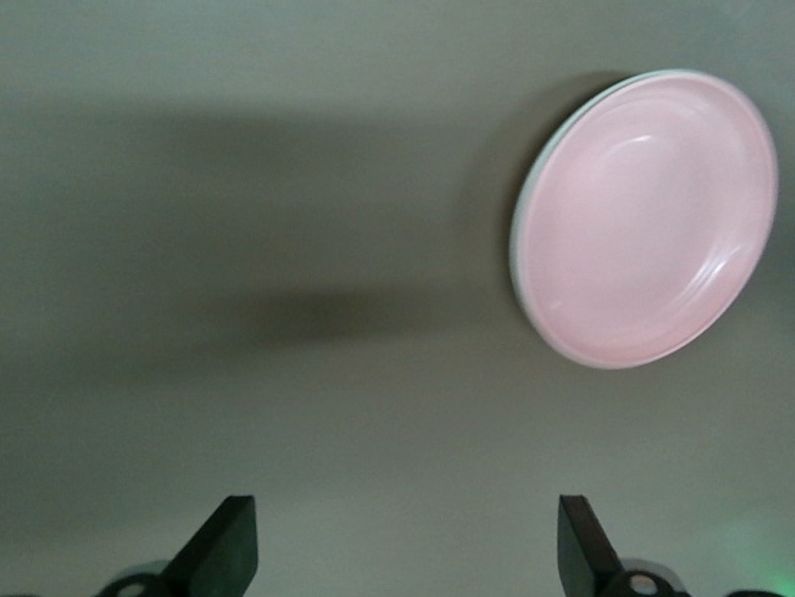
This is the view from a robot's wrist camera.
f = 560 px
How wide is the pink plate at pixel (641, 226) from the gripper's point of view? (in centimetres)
Edge to edge, the pink plate at pixel (641, 226) spans 20.4 centimetres.
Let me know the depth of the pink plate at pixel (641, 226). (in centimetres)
The pink plate at pixel (641, 226) appears at a camera distance of 38.9 centimetres.
